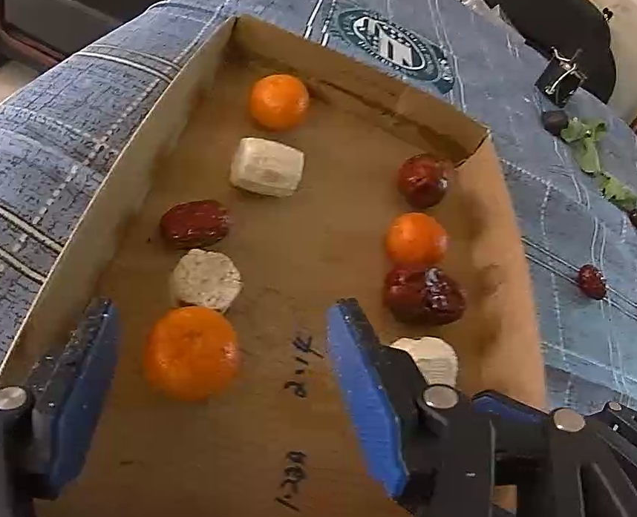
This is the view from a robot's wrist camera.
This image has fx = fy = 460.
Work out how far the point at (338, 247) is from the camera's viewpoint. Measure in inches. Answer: 9.1 inches or so.
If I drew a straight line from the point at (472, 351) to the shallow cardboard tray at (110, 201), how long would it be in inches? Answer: They're about 7.6 inches apart.
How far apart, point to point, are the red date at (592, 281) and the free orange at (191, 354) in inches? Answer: Around 12.8 inches.
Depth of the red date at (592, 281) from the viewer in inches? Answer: The depth is 12.9 inches.
